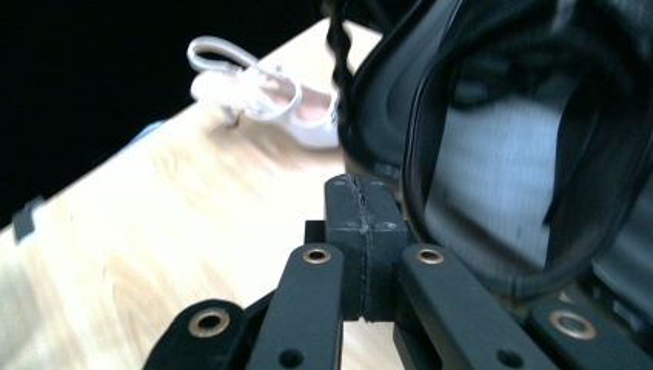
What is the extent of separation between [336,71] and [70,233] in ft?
1.166

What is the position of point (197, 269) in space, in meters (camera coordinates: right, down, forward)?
(-0.125, 0.082, 0.326)

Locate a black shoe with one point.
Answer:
[499, 154]

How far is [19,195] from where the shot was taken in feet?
2.313

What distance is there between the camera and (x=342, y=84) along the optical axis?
0.231 m

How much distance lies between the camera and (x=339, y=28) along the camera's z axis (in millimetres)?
199

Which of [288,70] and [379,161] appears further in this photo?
[288,70]

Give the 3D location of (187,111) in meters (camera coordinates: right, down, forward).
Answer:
(-0.194, -0.102, 0.469)

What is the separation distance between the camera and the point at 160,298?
315 millimetres

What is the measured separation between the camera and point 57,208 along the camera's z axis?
0.399m

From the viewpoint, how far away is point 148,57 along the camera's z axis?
0.855 m

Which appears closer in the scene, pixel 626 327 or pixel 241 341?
pixel 241 341

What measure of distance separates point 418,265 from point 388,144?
7.00 inches

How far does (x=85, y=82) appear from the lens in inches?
30.82

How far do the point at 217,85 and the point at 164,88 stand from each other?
2.099ft

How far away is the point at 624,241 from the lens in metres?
0.172

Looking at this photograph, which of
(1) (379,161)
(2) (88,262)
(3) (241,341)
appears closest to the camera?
(3) (241,341)

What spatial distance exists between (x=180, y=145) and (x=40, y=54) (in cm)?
54.8
